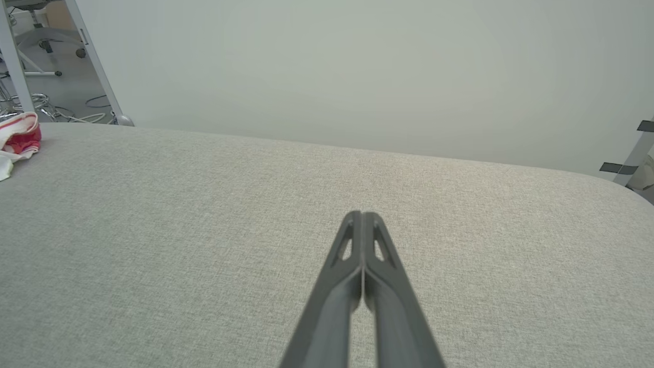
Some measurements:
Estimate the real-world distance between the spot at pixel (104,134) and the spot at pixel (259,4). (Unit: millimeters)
Approx. 351 mm

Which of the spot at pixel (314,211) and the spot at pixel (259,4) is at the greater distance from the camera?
The spot at pixel (259,4)

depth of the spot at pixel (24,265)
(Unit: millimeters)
Approx. 280 mm

